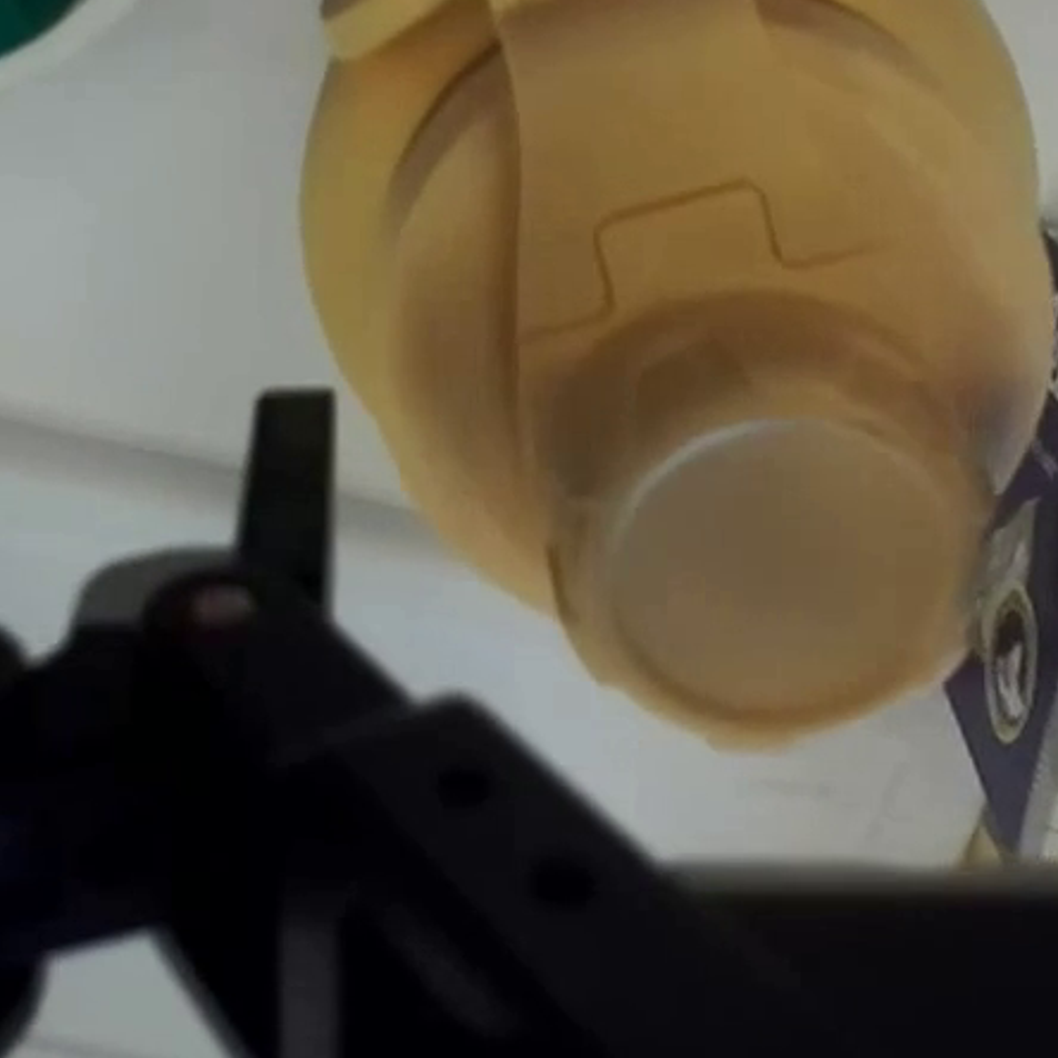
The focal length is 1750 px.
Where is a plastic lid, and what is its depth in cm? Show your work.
Location: (780, 558)
Endpoints: (593, 529), (957, 613)
Apparent size = √((957 - 593)² + (613 - 529)²) = 374 px
True size ≈ 3.2 cm
Depth = focal length · true size / apparent size = 1750 · 3.2 / 374 = 15.0 cm
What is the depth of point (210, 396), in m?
0.42
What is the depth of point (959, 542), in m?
0.14
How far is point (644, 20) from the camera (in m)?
0.15
